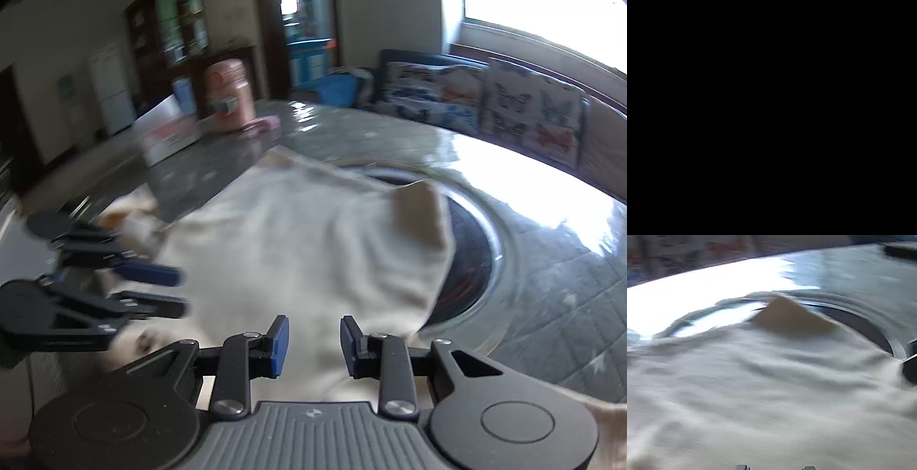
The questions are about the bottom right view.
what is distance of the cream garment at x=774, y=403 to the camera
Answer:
about 26.8 cm
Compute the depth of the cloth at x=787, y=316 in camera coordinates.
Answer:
about 39.3 cm
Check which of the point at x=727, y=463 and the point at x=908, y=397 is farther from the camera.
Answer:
the point at x=908, y=397
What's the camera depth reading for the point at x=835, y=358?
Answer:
about 32.4 cm
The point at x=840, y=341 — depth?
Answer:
about 35.1 cm
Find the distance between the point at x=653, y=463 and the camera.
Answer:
about 20.7 cm
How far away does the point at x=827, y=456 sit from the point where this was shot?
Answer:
about 20.8 cm
